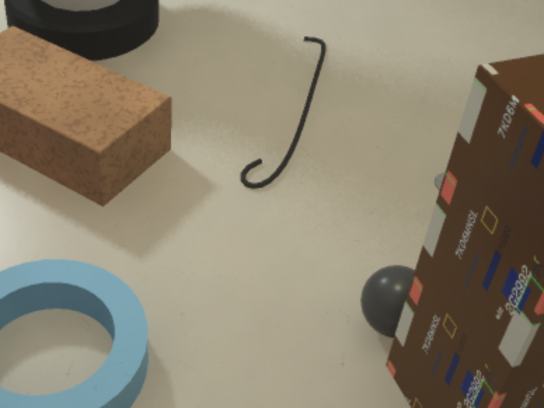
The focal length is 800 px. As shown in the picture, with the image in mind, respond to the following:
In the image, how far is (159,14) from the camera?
0.72 metres

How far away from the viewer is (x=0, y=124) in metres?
0.56

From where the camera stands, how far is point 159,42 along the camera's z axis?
70.4 centimetres

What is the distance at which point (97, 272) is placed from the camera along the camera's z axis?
0.47m
